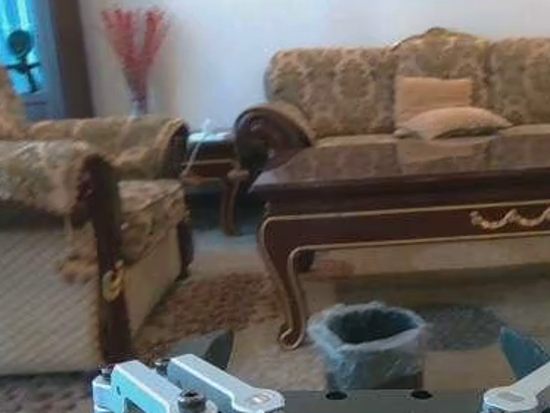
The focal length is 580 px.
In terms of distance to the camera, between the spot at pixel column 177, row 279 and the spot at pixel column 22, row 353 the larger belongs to the spot at pixel column 177, row 279.
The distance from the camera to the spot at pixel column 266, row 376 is 160 cm.
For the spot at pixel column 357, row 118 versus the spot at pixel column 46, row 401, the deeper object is the spot at pixel column 357, row 118.
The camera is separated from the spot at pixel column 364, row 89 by 336 cm.
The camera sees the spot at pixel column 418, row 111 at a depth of 322 cm.
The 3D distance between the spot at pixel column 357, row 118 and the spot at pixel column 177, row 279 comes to 150 cm.
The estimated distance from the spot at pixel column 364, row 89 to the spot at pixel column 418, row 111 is 35 cm.
